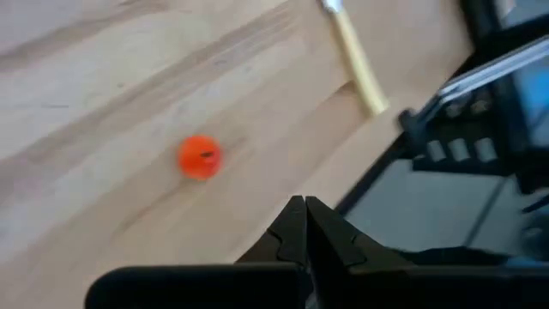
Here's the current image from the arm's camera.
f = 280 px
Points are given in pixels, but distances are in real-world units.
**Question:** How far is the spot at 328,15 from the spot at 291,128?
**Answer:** 4.8 inches

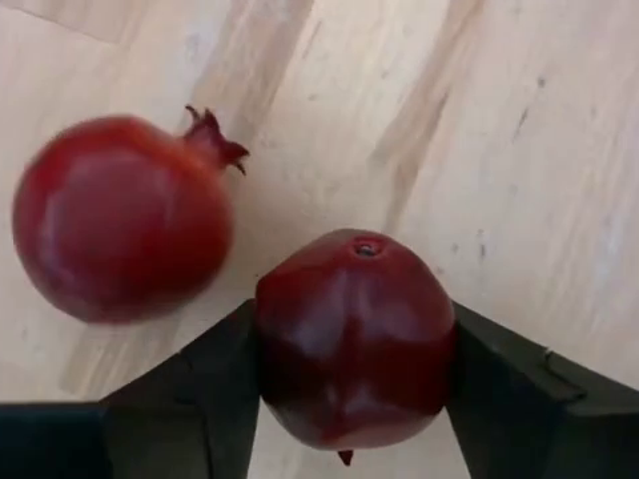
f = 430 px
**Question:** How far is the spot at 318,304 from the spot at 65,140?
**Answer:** 2.6 inches

